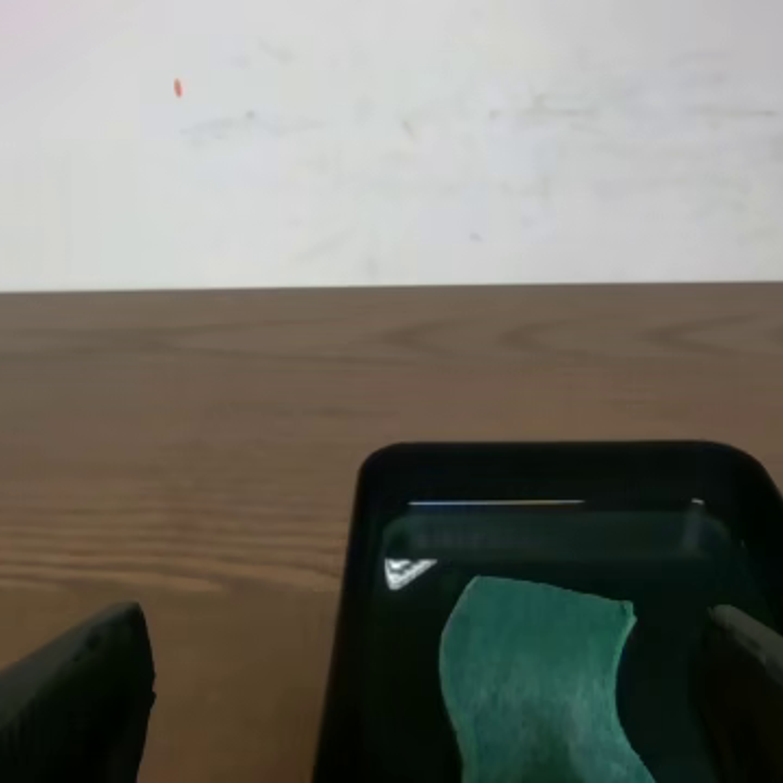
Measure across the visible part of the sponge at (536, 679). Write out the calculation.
True span ≈ 6.2 cm
Edges: (440, 679), (616, 679)
Apparent span = 616 - 440 = 176 px
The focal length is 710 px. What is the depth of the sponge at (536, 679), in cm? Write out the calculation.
Distance from the camera = focal length × true span / apparent span = 710 × 6.2 / 176 = 25.0 cm
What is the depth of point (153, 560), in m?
0.342
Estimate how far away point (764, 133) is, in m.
0.546
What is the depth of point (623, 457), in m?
0.341
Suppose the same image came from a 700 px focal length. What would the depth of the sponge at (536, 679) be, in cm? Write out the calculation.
Distance from the camera = focal length × true span / apparent span = 700 × 6.2 / 176 = 24.7 cm
